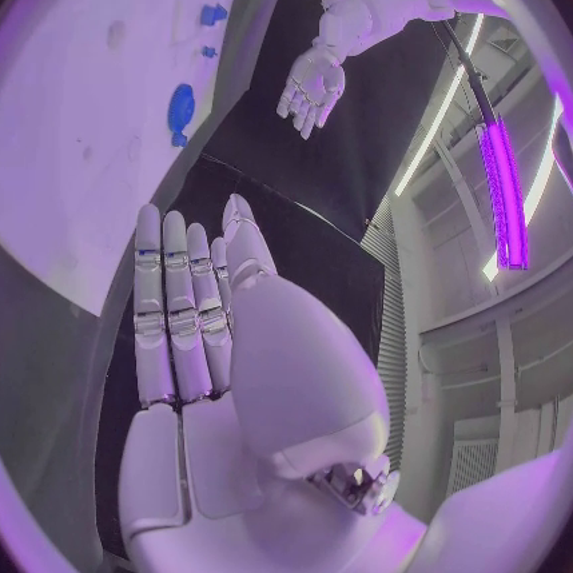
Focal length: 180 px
[request] What's the camera depth reading for the spot at pixel <422, 211>?
[reply] Around 2258 mm
[request] does the spot at pixel <309, 238> sit closer to the lens than the spot at pixel <170, 127> does
[reply] No
[request] Distance from camera to the spot at pixel <392, 201> minus distance to the spot at pixel <319, 210>: what is it?
[reply] Around 748 mm
[request] Let me know whether the spot at pixel <321, 223> is farther from the camera than 400 mm.
[reply] Yes
[request] Checking: how far is the spot at pixel <301, 176> from my camera right now?
[reply] Around 902 mm
